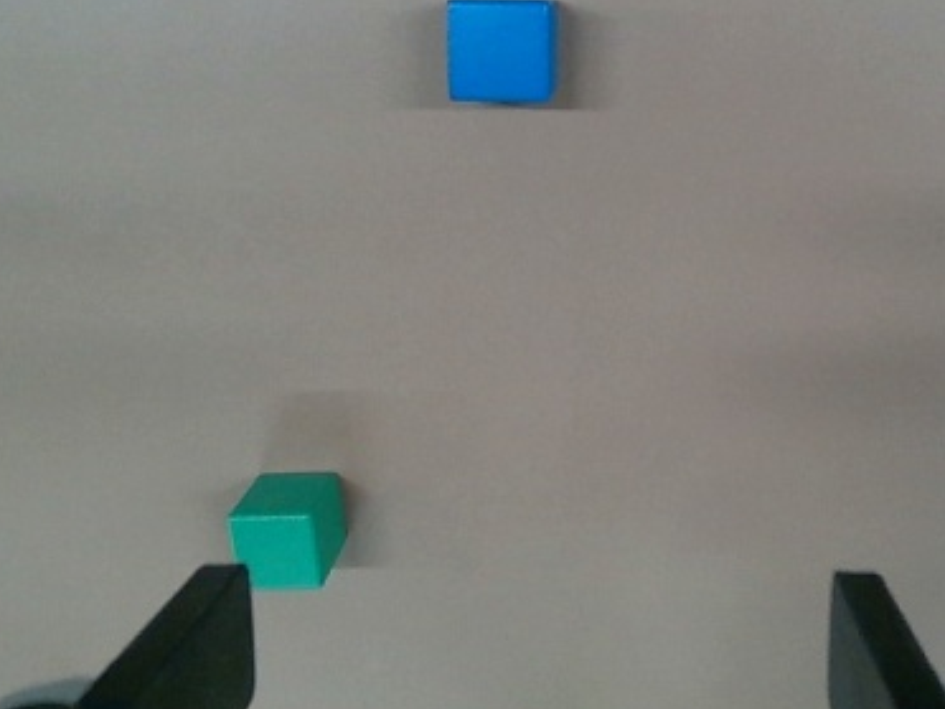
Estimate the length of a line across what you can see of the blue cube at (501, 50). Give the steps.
Physical span ≈ 5.1 cm
Endpoints: (450, 50), (555, 50)
Apparent span = 555 - 450 = 105 px
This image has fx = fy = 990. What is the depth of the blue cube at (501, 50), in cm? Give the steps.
Depth = focal length · physical span / apparent span = 990 · 5.1 / 105 = 48.1 cm
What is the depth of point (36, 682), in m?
0.643
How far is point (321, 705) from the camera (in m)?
0.643
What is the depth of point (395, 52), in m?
0.532
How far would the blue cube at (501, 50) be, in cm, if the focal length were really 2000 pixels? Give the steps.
Depth = focal length · physical span / apparent span = 2000 · 5.1 / 105 = 97.1 cm
